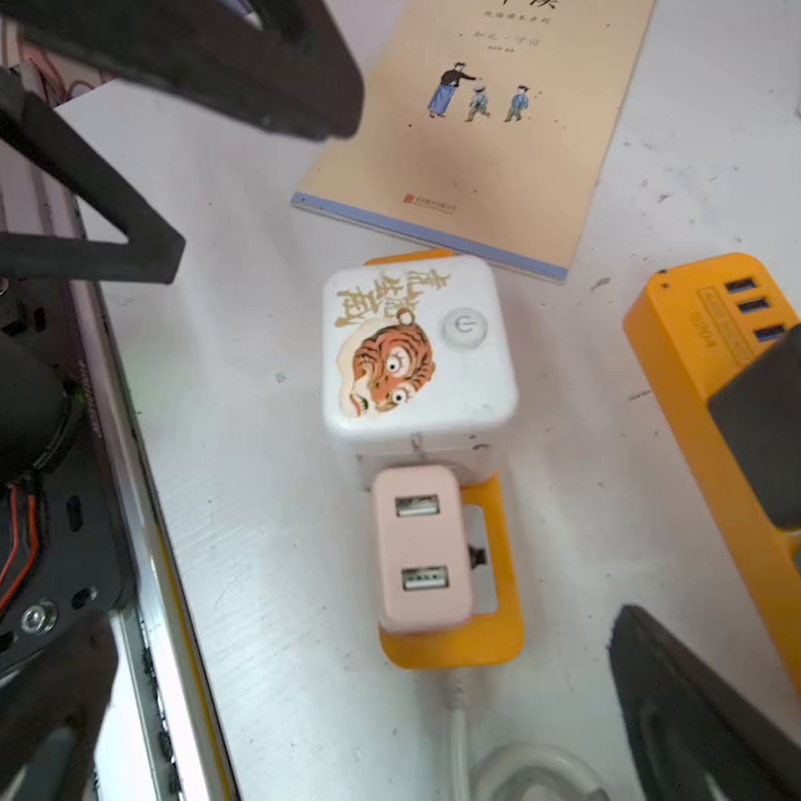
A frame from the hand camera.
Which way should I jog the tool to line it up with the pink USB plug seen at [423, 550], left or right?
right

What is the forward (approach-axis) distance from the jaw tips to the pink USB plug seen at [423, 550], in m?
0.039

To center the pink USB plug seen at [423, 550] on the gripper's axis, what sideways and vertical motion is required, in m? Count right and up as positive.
(0.015, -0.021)

